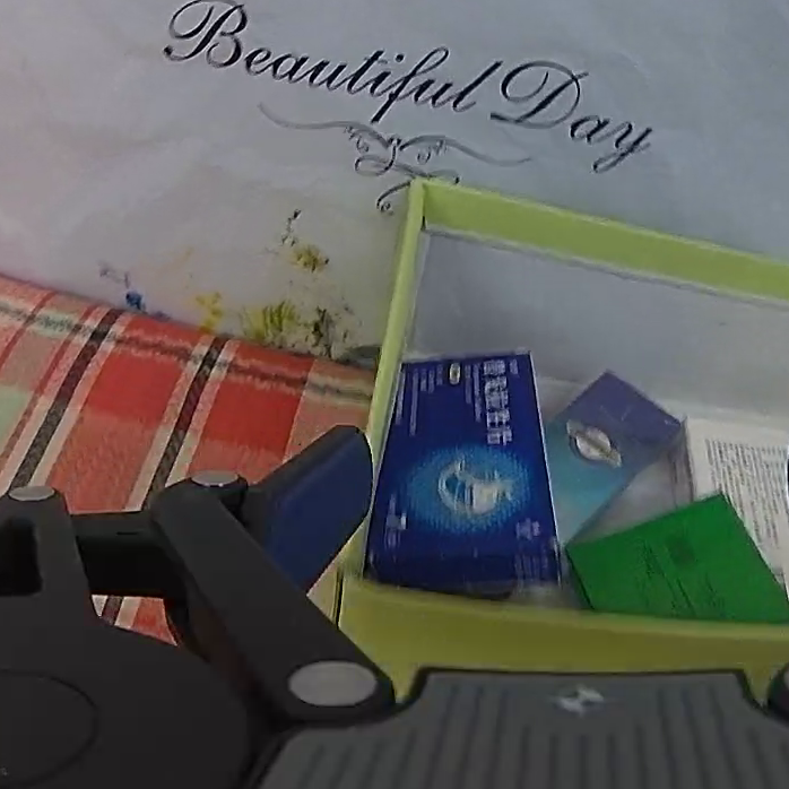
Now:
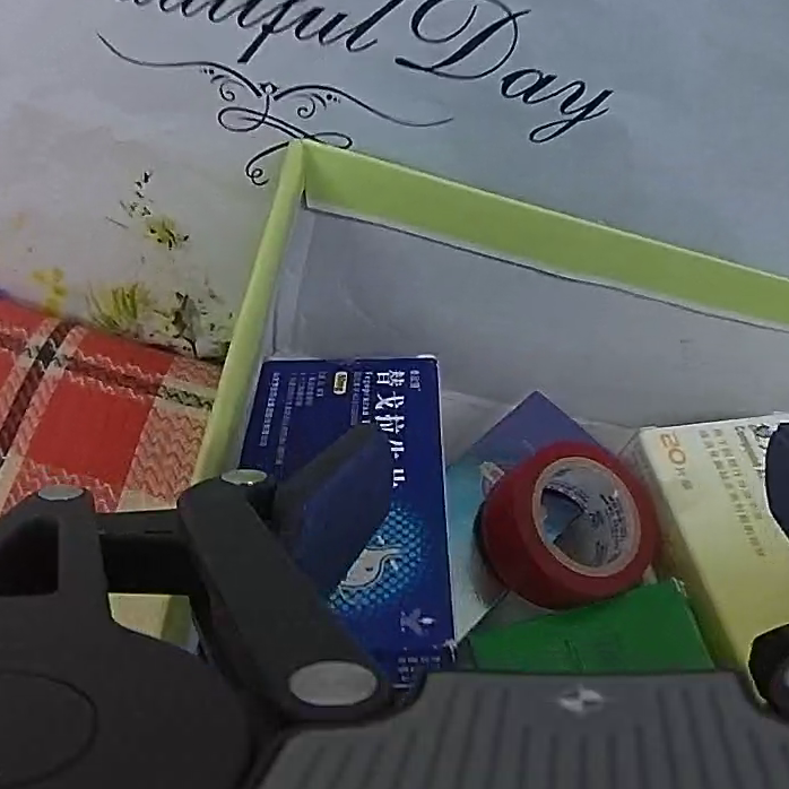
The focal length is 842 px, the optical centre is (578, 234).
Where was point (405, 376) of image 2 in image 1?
[505, 366]
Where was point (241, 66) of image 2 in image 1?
[373, 125]
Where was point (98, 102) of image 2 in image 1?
[259, 157]
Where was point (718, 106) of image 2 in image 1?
[733, 135]
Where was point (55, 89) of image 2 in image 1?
[222, 148]
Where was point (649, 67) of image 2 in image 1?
[679, 109]
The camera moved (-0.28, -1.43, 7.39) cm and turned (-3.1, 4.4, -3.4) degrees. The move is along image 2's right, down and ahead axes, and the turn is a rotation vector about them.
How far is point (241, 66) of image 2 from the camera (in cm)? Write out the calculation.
Same point in image 1: (373, 125)
Lens distortion: too large to triangulate
Depth ≈ 20.4 cm
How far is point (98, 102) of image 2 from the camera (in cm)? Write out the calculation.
Same point in image 1: (259, 157)
Lens distortion: too large to triangulate
Depth ≈ 20.5 cm
